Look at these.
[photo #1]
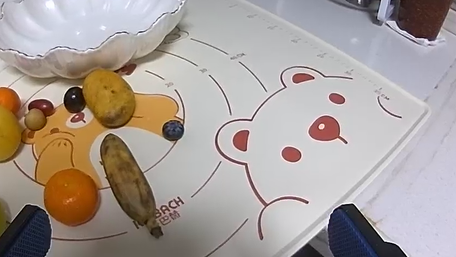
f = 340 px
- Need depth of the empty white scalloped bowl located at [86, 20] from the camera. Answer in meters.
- 0.520 metres
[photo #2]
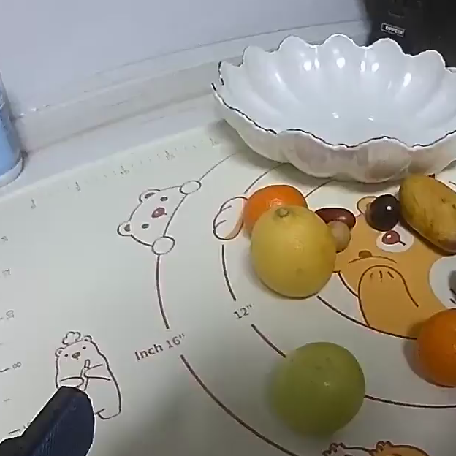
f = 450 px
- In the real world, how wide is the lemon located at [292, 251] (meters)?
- 0.054 metres
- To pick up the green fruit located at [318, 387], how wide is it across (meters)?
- 0.050 metres
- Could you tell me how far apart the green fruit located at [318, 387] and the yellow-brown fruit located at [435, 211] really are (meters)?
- 0.175 metres
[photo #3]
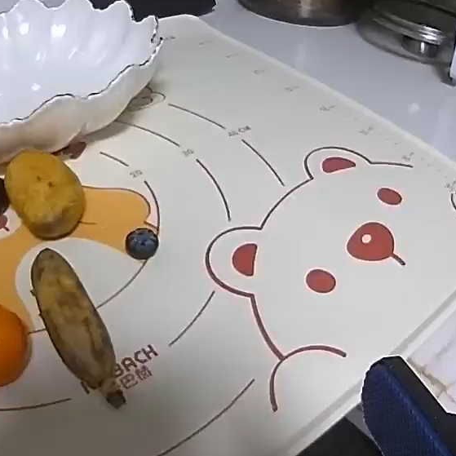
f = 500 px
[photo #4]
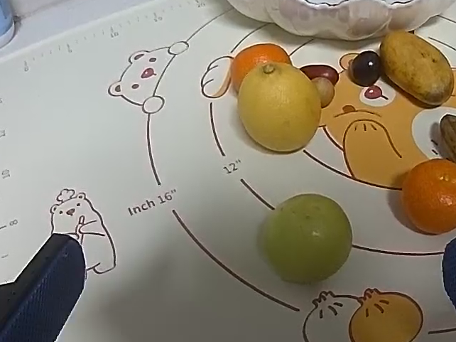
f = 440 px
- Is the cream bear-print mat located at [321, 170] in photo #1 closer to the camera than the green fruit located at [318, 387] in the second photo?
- no
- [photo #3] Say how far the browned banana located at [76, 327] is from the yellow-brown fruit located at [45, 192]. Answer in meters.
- 0.107 metres
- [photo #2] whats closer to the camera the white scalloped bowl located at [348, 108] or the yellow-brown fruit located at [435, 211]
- the yellow-brown fruit
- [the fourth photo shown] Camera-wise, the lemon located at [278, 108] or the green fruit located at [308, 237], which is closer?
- the green fruit
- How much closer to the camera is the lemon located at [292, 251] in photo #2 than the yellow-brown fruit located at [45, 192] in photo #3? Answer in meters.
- 0.060 metres
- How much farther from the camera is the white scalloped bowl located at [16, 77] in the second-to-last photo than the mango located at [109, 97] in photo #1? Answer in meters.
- 0.185 metres
